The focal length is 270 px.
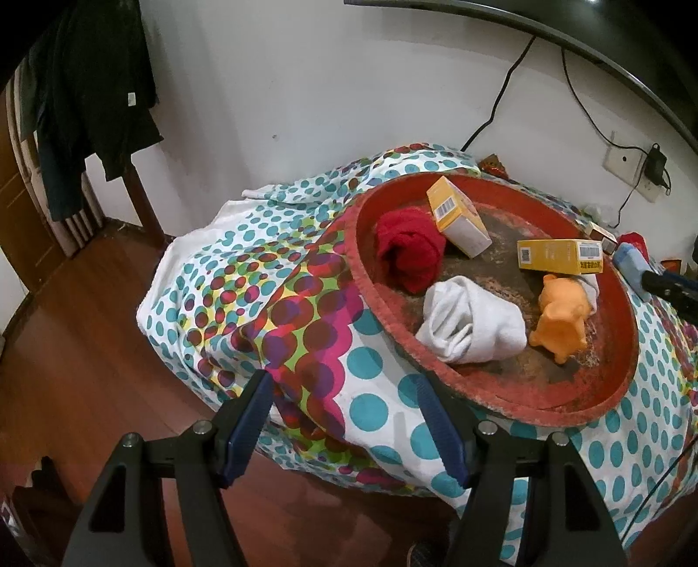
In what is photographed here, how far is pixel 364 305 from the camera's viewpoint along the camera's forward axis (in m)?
0.21

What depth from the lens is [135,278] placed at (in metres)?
1.09

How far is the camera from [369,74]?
14.84 inches

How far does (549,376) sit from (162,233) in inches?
42.88

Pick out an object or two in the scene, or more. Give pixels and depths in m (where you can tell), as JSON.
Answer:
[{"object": "dotted cloth", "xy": [270, 279], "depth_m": 0.350}, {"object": "round red tray", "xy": [514, 393], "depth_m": 0.155}, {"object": "red sock", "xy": [407, 247], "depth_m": 0.186}, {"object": "orange toy animal", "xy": [560, 323], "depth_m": 0.150}, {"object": "white sock", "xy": [470, 323], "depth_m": 0.142}, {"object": "brown wooden floor", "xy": [78, 349]}]

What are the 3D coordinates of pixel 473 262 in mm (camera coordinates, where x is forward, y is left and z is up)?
(242, -127, 38)

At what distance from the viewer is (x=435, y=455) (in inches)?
5.30

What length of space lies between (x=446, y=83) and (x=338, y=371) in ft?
1.65

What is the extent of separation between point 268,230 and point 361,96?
330 mm

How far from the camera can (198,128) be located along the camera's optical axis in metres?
0.61

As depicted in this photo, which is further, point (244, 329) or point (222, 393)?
point (222, 393)

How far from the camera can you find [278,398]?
20.2 centimetres

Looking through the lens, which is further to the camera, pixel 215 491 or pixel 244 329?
pixel 244 329

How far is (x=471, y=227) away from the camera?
21.7 cm

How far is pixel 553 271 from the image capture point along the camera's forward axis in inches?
7.31

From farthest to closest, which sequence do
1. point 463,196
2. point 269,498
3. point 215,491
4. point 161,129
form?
point 161,129 > point 269,498 > point 463,196 > point 215,491

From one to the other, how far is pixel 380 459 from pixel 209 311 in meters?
0.30

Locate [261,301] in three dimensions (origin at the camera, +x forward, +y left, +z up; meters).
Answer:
(0.331, 0.106, 0.000)
